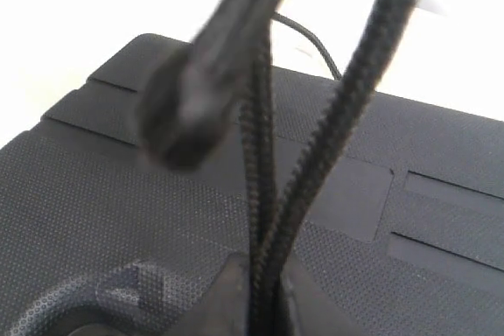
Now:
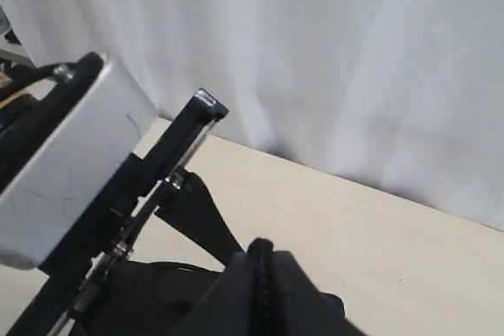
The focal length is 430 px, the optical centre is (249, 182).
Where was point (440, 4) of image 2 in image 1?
out of view
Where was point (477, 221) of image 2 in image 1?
out of view
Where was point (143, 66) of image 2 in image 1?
out of view
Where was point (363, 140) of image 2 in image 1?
out of view
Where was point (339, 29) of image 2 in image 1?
out of view
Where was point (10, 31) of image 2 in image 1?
out of view
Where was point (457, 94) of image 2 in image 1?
out of view
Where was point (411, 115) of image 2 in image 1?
out of view
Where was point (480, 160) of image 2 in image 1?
out of view
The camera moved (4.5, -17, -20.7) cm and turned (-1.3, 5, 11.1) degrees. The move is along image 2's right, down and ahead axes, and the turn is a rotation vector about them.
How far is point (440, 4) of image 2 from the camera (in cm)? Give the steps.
Match in image 1: out of view, so can't triangulate
Estimated depth ~ 40.8 cm
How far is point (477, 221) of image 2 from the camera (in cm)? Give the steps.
Match in image 1: out of view, so can't triangulate
Estimated depth ~ 57.1 cm
